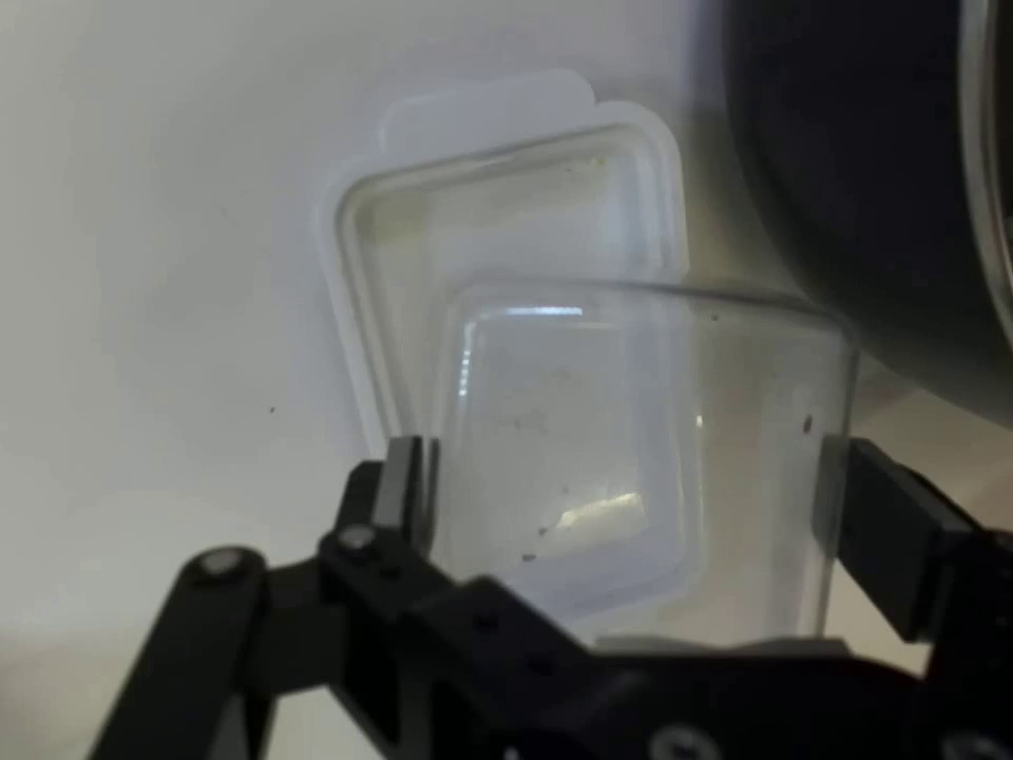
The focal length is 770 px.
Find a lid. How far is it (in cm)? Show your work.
Position in the image: (517, 181)
Edge pixels: (335, 312), (660, 119)
Size in pixels = sqrt((660 - 335)**2 + (312 - 119)**2) = 378 px
Actual size ~ 11.2 cm
Depth = focal length * actual size / size in pixels = 770 * 11.2 / 378 = 22.8 cm
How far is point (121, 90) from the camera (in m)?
0.21
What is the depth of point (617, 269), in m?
0.24
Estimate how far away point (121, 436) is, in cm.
23.9
